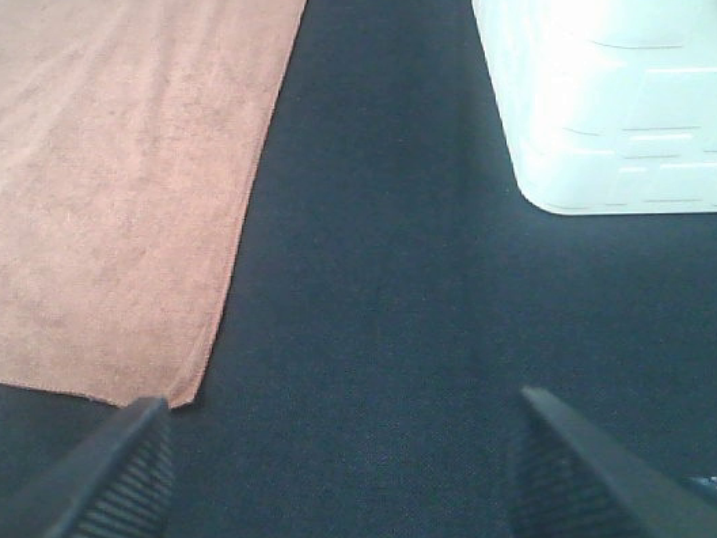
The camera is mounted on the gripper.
Prompt: How much distance separates the camera from the point at (261, 199)? Report lengths in mm. Number only.
Response: 492

Prompt: Distance of the point at (106, 341) from camera < 710 millimetres? Yes or no?
Response: Yes.

Prompt: how far away is the point at (634, 140) from the point at (196, 374)
Report lengths in mm. Number only.
Response: 305

